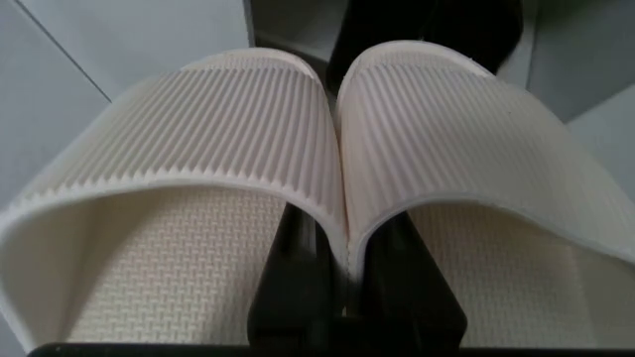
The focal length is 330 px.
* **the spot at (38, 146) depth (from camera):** 63 cm
